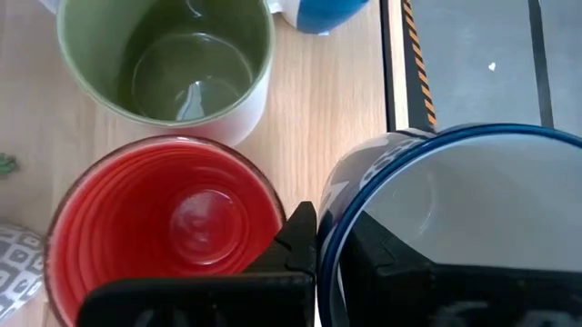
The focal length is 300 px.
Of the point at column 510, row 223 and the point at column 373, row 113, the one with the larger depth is the point at column 373, row 113.
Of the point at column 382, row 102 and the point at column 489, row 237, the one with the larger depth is the point at column 382, row 102.
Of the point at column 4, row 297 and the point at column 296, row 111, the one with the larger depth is the point at column 296, row 111.
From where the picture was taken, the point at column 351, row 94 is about twenty-seven centimetres away.
